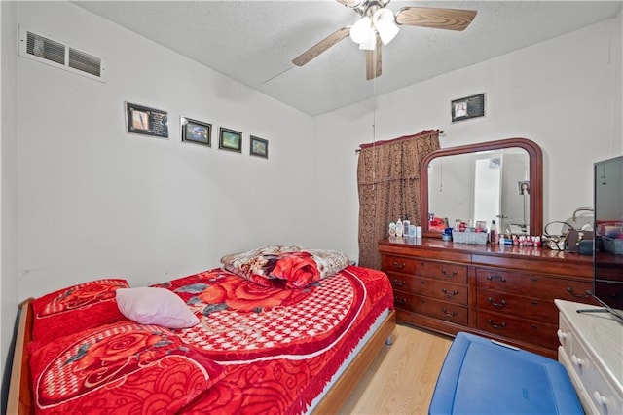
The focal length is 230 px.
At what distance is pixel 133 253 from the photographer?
1782 millimetres

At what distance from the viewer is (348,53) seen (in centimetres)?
207

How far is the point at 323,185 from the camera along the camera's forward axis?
135 inches

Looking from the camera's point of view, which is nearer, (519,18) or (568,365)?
(568,365)

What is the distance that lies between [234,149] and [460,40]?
2.31 m

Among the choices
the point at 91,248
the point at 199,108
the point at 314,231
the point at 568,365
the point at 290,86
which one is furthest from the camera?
the point at 314,231

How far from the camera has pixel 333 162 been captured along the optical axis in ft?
10.9

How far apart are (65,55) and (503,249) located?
344 centimetres

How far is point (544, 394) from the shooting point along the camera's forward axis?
860 mm

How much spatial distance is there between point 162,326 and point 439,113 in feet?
9.71

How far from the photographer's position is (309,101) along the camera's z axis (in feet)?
9.90

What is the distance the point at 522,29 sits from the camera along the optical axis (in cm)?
180

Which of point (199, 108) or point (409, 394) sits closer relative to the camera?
point (409, 394)

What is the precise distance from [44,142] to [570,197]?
12.5 ft

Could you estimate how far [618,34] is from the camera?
1663 millimetres

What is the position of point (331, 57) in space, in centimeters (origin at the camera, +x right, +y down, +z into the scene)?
(19, -140, 213)

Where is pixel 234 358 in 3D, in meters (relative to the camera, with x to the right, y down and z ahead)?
(-0.31, 0.60, 0.90)

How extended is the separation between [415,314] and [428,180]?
54.5 inches

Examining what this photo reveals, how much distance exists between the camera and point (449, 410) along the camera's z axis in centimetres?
82

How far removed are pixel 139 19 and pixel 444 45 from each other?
244cm

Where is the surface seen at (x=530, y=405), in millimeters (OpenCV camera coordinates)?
(782, 708, 814)

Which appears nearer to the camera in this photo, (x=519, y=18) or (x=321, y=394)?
(x=321, y=394)

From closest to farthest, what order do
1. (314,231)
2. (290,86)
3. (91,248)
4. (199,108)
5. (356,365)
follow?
1. (356,365)
2. (91,248)
3. (199,108)
4. (290,86)
5. (314,231)
